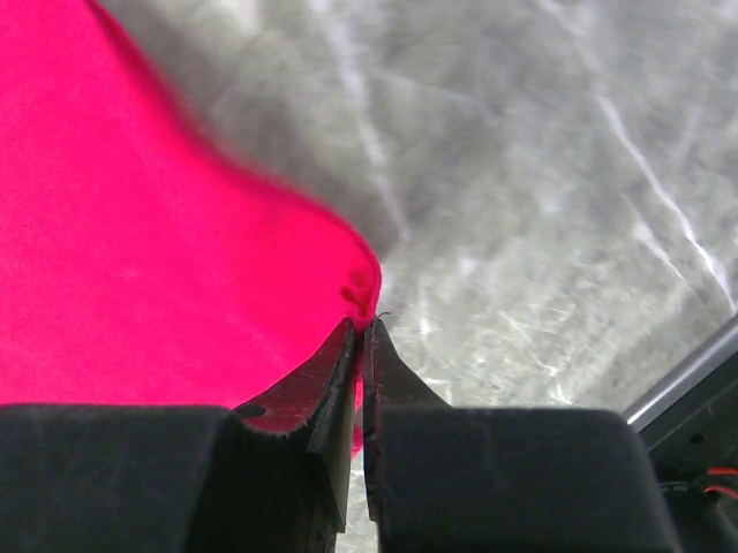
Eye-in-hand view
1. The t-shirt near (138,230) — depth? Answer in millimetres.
about 157 millimeters
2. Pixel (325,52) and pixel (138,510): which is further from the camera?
pixel (325,52)
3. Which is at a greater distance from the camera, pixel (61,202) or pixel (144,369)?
pixel (144,369)
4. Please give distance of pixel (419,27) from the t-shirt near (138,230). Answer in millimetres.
about 114 millimeters
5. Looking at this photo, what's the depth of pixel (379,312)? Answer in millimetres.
about 180 millimeters
